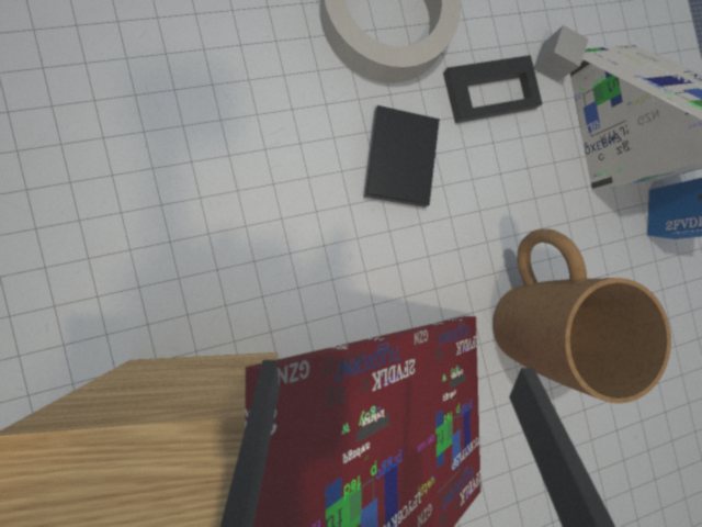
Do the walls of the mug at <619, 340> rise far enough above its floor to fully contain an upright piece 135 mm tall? Nope
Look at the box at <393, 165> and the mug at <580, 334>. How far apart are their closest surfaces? 73 mm
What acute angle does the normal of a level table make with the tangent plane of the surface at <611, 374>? 1 degree
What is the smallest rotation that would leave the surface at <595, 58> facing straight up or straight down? 43 degrees
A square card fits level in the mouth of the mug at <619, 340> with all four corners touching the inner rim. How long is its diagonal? 70 mm
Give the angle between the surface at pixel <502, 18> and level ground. 0 degrees
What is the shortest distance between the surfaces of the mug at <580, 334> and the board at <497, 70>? 106 mm
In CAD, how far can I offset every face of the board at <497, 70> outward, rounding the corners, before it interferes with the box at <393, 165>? 18 mm
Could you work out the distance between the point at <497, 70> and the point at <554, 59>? 48 mm
